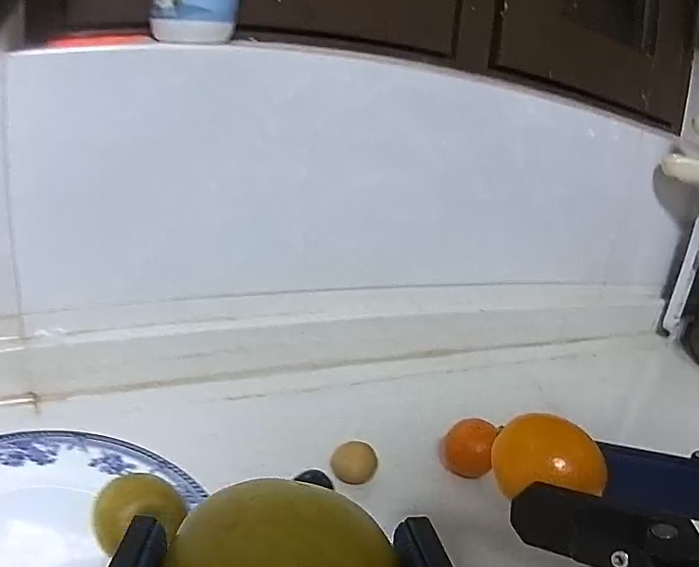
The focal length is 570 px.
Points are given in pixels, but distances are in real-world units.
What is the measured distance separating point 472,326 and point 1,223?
40.7 centimetres

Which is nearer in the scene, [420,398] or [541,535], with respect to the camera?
[541,535]

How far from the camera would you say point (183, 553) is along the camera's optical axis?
9.2 centimetres

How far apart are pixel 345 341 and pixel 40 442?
0.25m

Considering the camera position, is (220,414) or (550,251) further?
(550,251)

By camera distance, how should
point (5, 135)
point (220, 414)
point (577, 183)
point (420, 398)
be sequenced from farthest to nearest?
1. point (577, 183)
2. point (420, 398)
3. point (220, 414)
4. point (5, 135)

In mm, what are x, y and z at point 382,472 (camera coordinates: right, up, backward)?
(23, -122, -354)

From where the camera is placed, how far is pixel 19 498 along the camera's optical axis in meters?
0.27

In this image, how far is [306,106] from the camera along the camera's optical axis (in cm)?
39.4

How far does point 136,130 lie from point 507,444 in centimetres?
30.2

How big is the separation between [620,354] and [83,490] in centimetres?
56.4

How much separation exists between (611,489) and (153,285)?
332mm

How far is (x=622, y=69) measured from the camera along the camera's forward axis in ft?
1.95

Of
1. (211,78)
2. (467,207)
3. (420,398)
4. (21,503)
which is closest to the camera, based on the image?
(21,503)

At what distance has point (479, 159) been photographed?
47.4 centimetres

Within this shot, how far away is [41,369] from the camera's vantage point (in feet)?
1.19

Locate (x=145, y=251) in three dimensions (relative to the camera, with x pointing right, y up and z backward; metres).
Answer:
(-0.143, 0.026, -0.382)

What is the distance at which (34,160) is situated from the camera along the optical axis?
0.32m

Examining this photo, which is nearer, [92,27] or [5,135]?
[5,135]

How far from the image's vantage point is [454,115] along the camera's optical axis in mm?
447

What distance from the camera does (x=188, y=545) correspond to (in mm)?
93

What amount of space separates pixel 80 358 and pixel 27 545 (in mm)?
160

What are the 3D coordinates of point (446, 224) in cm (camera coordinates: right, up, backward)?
(8.4, 5.2, -48.6)
